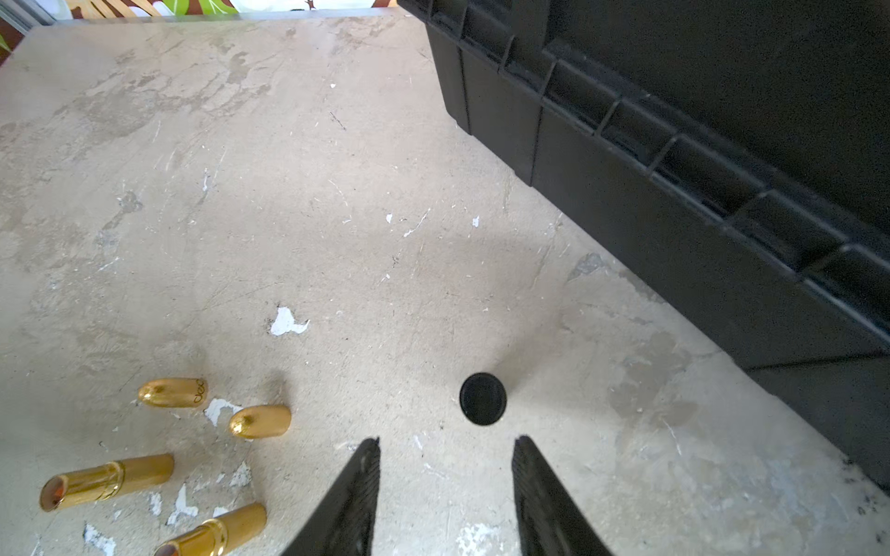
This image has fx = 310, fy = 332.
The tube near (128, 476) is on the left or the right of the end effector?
left
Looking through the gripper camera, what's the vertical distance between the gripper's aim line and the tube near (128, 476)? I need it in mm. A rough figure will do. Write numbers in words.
one hundred one millimetres down
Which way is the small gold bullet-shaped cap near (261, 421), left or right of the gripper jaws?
left
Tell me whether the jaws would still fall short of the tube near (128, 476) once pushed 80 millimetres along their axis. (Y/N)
N
